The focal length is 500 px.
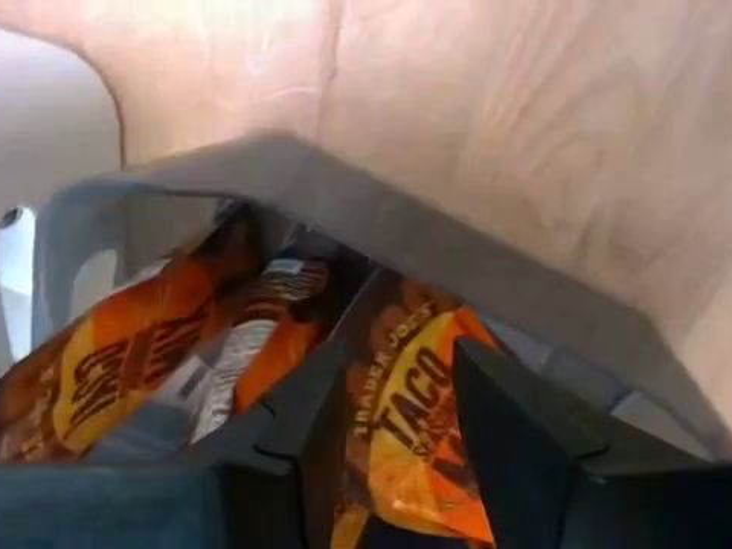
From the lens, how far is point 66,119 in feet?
0.524

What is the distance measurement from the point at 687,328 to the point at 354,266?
0.120 m

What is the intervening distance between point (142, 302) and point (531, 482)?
107 mm

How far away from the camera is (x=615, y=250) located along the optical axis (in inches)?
6.61

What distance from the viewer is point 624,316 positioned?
0.168 metres

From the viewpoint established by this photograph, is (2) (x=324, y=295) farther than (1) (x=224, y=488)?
Yes

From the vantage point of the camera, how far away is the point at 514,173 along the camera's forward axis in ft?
0.535

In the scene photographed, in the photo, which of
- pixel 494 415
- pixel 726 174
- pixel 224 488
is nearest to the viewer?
pixel 224 488

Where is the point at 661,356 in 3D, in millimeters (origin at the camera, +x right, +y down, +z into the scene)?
(90, 25, 153)

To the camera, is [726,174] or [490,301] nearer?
[490,301]

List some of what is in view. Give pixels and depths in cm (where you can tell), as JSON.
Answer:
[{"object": "grey tray", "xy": [362, 215], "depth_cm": 14.0}, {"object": "orange packet", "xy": [415, 420]}]

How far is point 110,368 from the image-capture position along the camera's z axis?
0.139m

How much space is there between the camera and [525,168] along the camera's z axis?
16.2 centimetres

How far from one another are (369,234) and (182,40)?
100mm

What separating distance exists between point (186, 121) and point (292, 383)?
13.5cm

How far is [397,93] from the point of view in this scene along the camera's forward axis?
159 mm

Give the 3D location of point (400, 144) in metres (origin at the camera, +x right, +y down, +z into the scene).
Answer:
(0.011, -0.044, 0.167)

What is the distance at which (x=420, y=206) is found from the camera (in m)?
0.172
